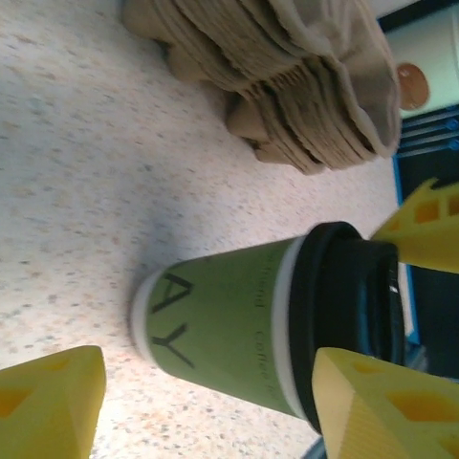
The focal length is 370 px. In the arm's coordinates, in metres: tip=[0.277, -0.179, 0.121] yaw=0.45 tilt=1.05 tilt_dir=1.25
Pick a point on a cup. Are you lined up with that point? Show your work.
Cup: at (236, 322)
Where the gripper would land if lowered vertically: (17, 336)
Offset right in the picture ≈ 0.054 m
Offset up in the picture ≈ 0.007 m
Picture right, in the arm's axes = (cos(yaw), sin(yaw)) = (cos(0.45), sin(0.45)) = (0.900, 0.435)
Picture up, in the arm's axes = (-sin(yaw), cos(yaw)) = (-0.435, 0.900)
Move = offset right × picture right + offset up × picture up = 0.054 × (0.900, 0.435) + 0.007 × (-0.435, 0.900) = (0.046, 0.030) m
Target = tip + move = (0.277, -0.179) + (0.046, 0.030) = (0.323, -0.149) m
Length of the move = √(0.046² + 0.030²) = 0.055 m
Lined up (within 0.02 m)? 0.055 ≥ 0.02, so no
